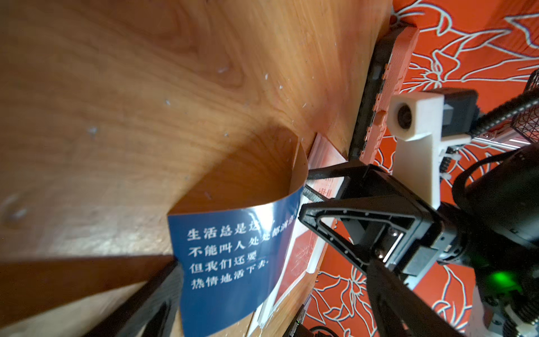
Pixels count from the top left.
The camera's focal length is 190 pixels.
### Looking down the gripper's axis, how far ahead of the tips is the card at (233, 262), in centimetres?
0.7

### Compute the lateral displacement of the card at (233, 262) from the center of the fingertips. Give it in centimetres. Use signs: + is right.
-2.2

